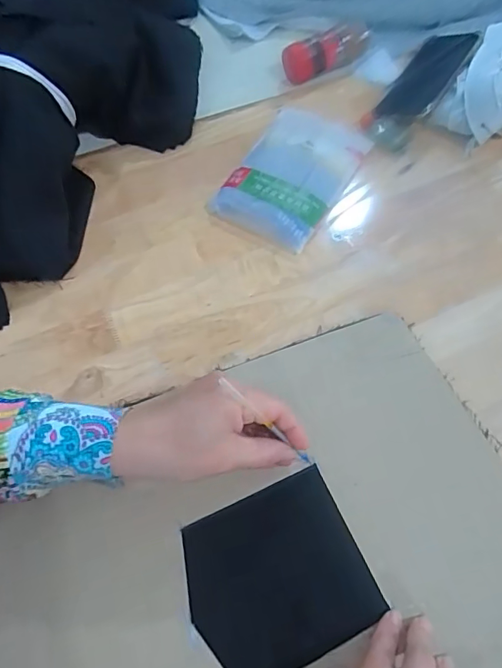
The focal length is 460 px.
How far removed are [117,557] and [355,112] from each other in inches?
20.69

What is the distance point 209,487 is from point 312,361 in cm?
13.3

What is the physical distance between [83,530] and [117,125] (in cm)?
41.9

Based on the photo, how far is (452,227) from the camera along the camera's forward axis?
46.5 centimetres

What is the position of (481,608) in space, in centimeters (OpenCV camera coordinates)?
(16.0, 19.0, 29.4)

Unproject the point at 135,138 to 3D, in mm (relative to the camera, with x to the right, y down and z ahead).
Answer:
(-126, -217, 544)

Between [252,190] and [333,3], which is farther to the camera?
[333,3]

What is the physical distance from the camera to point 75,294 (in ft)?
1.51

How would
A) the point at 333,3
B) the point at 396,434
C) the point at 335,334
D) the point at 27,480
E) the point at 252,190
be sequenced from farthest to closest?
the point at 333,3, the point at 252,190, the point at 335,334, the point at 396,434, the point at 27,480

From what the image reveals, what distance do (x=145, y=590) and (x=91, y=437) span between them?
124mm

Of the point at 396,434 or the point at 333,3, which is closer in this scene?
the point at 396,434

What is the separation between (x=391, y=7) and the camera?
0.60 m

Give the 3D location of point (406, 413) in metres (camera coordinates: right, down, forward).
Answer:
(0.129, 0.066, 0.365)

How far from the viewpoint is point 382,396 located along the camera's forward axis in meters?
0.37

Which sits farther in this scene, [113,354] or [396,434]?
[113,354]

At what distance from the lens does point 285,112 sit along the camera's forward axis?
0.55 meters

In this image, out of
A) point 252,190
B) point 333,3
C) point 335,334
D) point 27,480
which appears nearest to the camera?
point 27,480

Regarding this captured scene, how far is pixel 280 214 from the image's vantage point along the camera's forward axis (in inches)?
18.43

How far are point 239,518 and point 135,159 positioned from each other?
0.41 meters

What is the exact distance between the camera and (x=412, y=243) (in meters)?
0.46

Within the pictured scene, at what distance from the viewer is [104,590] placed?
1.056 feet

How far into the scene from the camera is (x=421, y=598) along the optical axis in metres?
0.30

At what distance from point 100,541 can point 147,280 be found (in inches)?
9.30
